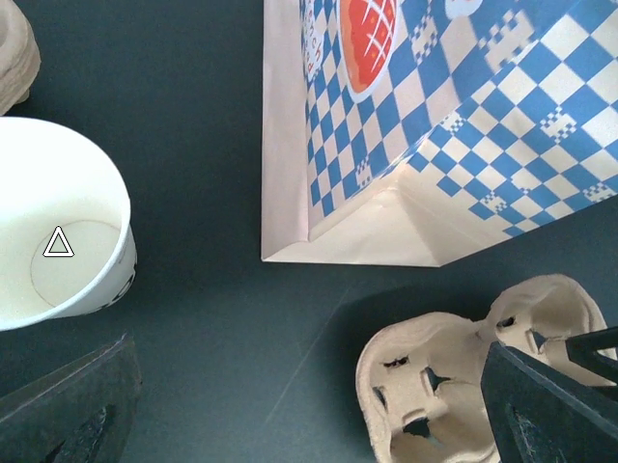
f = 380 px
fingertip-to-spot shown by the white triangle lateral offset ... left: 16.5 cm
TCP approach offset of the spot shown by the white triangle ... 14.1 cm
